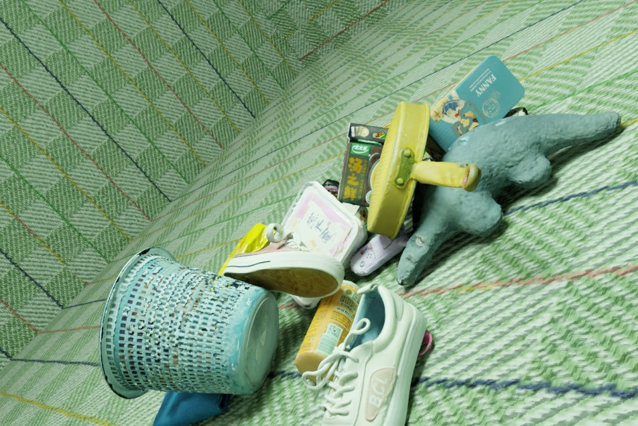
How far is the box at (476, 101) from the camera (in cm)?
95.5
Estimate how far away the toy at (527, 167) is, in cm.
83.0
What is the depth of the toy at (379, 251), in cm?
93.9
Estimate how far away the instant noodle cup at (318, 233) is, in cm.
98.6
